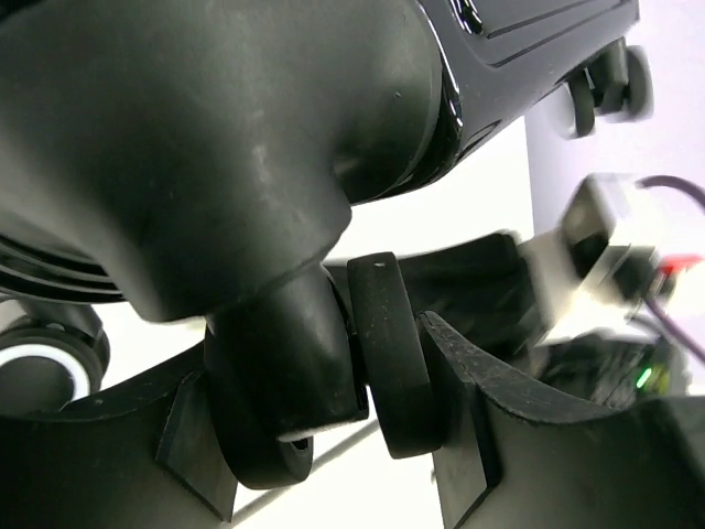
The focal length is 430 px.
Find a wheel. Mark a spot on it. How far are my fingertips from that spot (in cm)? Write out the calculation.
Where the fingertips would meet: at (338, 317), depth: about 14.9 cm
Wheel: at (389, 363), depth: about 9.5 cm
Forward = object depth - fingertip depth = 9.5 - 14.9 = -5.4 cm
Right of the fingertips: about 1.3 cm
Down from the fingertips: about 0.4 cm
Distance = sqrt(forward^2 + right^2 + down^2) = sqrt((-5.4)^2 + 1.3^2 + 0.4^2) = 5.6 cm
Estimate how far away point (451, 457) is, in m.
0.10
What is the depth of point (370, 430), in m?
0.43
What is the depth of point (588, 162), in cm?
68.6
